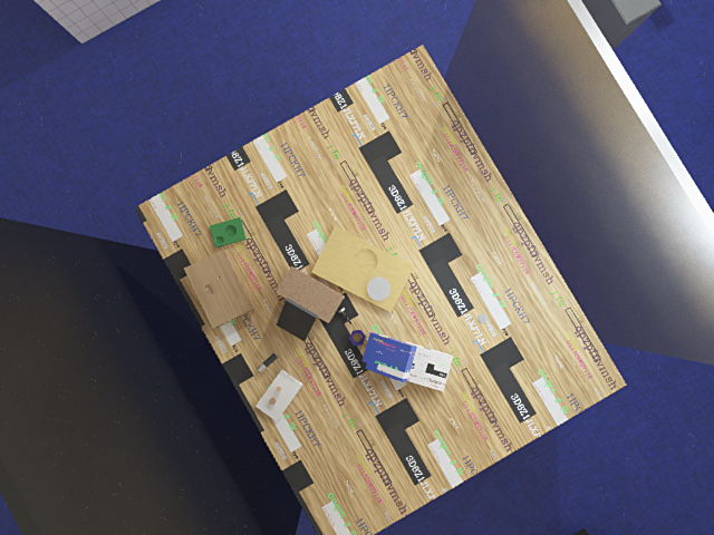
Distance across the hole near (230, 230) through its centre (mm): 26
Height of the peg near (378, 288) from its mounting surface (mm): 7
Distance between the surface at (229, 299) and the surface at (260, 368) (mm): 165
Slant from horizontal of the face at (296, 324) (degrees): 53
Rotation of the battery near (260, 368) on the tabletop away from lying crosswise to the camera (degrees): 41
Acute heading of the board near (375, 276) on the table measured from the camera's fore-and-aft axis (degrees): 63
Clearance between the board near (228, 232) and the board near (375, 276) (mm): 163
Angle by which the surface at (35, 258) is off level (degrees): 90
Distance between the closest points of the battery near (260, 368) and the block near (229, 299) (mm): 105
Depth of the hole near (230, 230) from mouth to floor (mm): 7
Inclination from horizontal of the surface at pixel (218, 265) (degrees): 0
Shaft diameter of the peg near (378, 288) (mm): 52
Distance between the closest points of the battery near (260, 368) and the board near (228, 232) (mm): 259
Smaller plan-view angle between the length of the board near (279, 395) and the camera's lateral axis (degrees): 55
